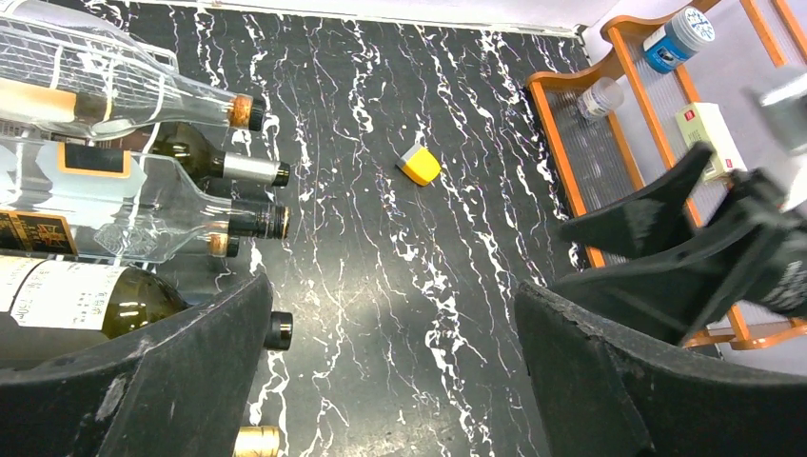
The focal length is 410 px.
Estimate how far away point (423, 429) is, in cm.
47.5
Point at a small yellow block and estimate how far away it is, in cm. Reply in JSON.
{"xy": [419, 164], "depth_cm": 56.9}
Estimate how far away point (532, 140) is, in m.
0.70
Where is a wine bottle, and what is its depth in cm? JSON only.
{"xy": [88, 88], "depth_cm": 33.9}
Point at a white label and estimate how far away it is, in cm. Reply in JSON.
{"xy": [63, 297], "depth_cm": 24.4}
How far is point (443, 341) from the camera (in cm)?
52.1
